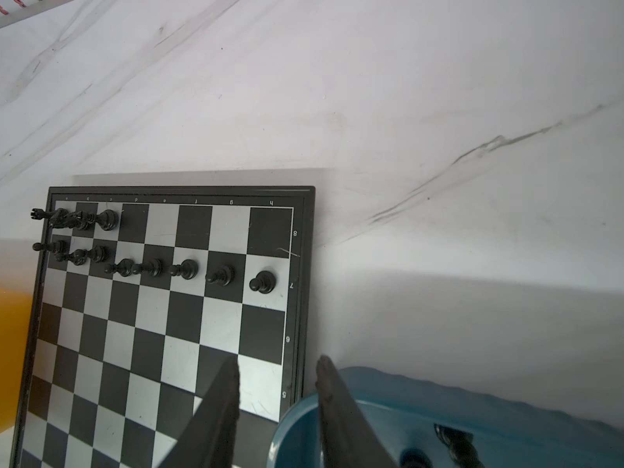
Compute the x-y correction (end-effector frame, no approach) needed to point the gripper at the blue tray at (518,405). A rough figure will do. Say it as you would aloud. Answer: Right one hundred thirty-seven millimetres, down sixty-four millimetres
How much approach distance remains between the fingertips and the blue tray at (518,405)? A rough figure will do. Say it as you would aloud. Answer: Twenty-five millimetres
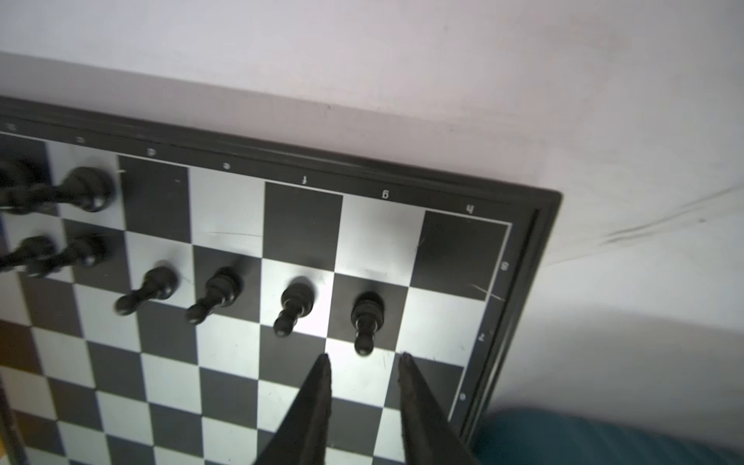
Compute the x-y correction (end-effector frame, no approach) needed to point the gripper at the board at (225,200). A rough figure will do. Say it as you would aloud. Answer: Left sixty-one millimetres, up forty-one millimetres
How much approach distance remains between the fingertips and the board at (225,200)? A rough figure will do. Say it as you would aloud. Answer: Fifty millimetres
